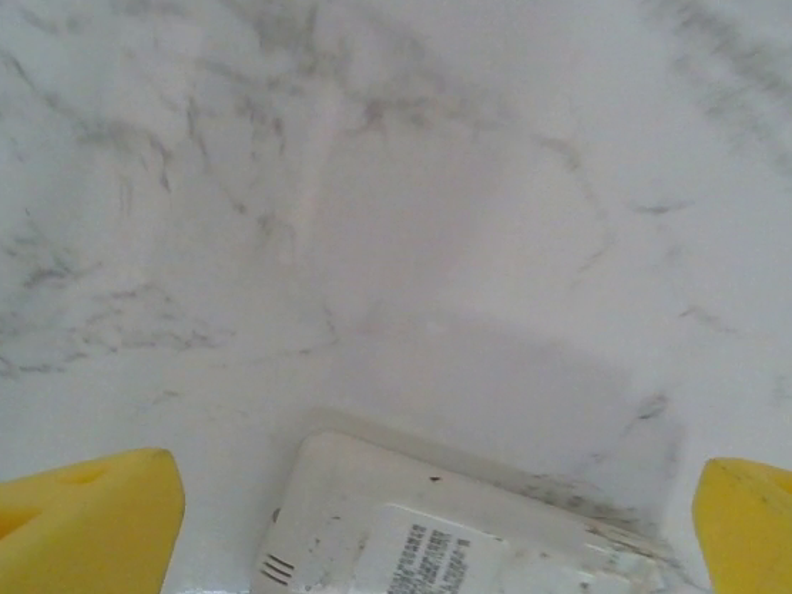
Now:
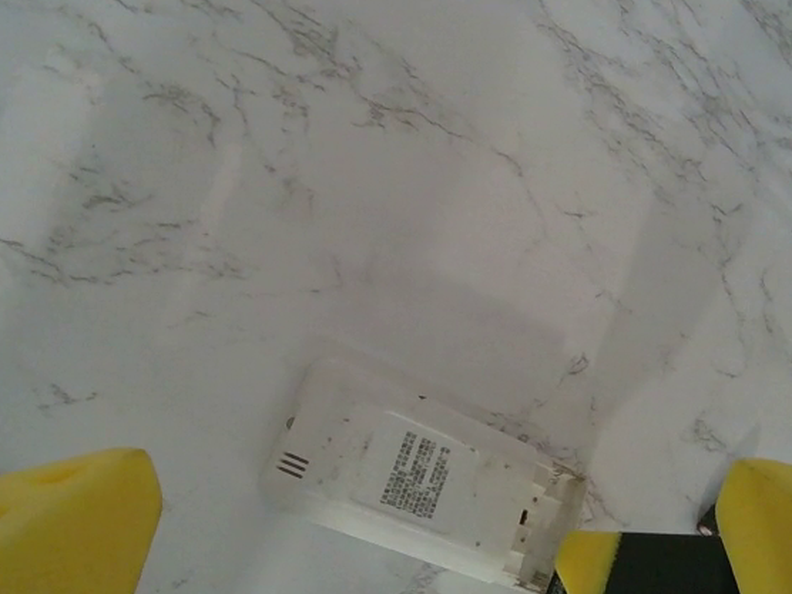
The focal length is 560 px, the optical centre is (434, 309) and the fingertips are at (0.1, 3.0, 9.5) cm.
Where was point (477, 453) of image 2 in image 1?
[505, 543]
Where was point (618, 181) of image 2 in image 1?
[720, 154]
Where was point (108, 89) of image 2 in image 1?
[37, 138]
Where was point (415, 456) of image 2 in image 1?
[424, 552]
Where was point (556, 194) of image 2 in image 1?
[627, 185]
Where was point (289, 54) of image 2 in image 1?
[254, 53]
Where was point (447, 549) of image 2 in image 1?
out of view
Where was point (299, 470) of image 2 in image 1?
[284, 576]
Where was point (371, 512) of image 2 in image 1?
out of view
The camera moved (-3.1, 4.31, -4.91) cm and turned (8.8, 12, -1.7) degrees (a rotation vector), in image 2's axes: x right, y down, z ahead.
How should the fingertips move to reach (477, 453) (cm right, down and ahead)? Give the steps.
In image 1: (505, 543)
Lens distortion: small
Without the rotation = (505, 543) rotated by (-8.8, -12, 1.7) degrees = (379, 651)
Parallax in y = 651 - 453 = 198 px
Pixels from centre = 651 - 309 = 342 px
Depth = (focal length * move down - pixels from centre * move ahead) / parallax = (560 * 4.31 - 342 * (-4.91)) / 198 = (2413.6 - (-1679.22)) / 198 = 4092.82 / 198 = 20.7 cm
Right of the camera = (x - centre x) * depth / focal length = (477 - 434) * 20.7 / 560 = 1.6 cm
Down from the camera = (y - centre y) * depth / focal length = (453 - 309) * 20.7 / 560 = 5.3 cm
Offset = (right, down, depth) - fingertips = (1.6, 5.3, 20.7) - (0.1, 3.0, 9.5) = (1.5, 2.3, 11.2) cm
Would closing now pinch that exact spot? no
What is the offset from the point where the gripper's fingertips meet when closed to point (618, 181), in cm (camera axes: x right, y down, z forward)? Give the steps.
In image 1: (720, 154)
Lens distortion: small
Without the rotation = (720, 154) rotated by (-8.8, -12, 1.7) degrees = (582, 258)
Parallax in y = 258 - 181 = 77 px
Pixels from centre = 258 - 309 = -51 px
Depth = (focal length * move down - pixels from centre * move ahead) / parallax = (560 * 4.31 - (-51) * (-4.91)) / 77 = (2413.6 - 250.41) / 77 = 2163.19 / 77 = 28.1 cm
Right of the camera = (x - centre x) * depth / focal length = (618 - 434) * 28.1 / 560 = 9.2 cm
Down from the camera = (y - centre y) * depth / focal length = (181 - 309) * 28.1 / 560 = -6.4 cm
Offset = (right, down, depth) - fingertips = (9.2, -6.4, 28.1) - (0.1, 3.0, 9.5) = (9.1, -9.4, 18.6) cm
Would closing now pinch that exact spot? no
